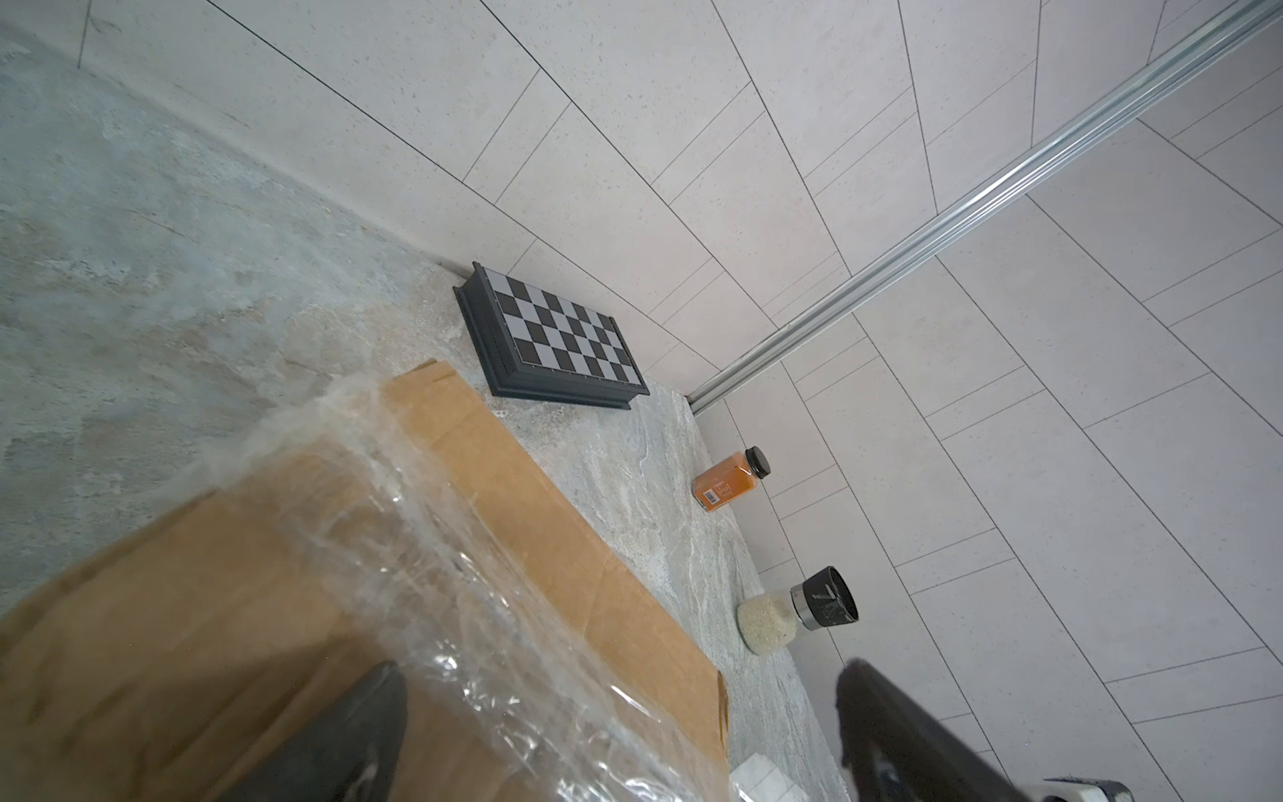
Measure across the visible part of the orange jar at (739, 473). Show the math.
Real size ≈ 11.1 cm
Edges: (697, 499), (765, 458)
Size in pixels = √((765 - 697)² + (499 - 458)²) = 79 px
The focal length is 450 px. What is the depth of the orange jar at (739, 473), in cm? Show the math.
Depth = focal length · real size / size in pixels = 450 · 11.1 / 79 = 63.2 cm
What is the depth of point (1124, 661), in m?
0.50
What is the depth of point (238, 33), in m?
0.32
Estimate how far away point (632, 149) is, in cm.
46.3
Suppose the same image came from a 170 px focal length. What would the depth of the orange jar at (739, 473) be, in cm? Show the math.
Depth = focal length · real size / size in pixels = 170 · 11.1 / 79 = 23.9 cm
